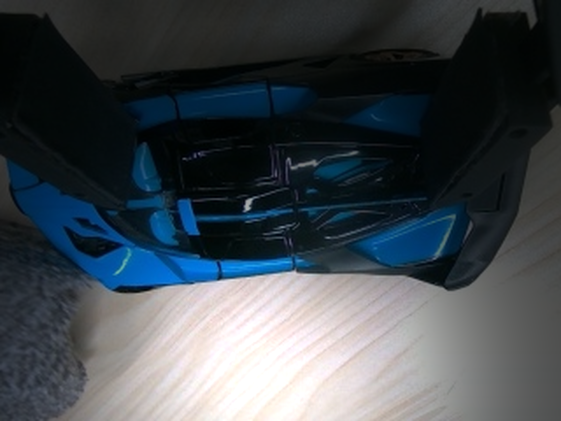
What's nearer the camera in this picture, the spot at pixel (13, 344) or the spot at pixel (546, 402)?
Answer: The spot at pixel (13, 344)
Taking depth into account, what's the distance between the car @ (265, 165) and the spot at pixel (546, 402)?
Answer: ~22.1 cm
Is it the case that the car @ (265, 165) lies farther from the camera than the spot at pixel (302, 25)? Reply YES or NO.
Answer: NO
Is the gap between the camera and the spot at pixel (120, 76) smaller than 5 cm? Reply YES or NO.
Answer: NO
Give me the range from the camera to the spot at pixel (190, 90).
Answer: ~10.1 cm
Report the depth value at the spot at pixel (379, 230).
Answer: ~10.0 cm
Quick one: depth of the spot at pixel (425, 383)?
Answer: ~19.5 cm
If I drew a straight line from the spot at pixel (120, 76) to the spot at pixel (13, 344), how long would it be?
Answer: ~9.9 cm
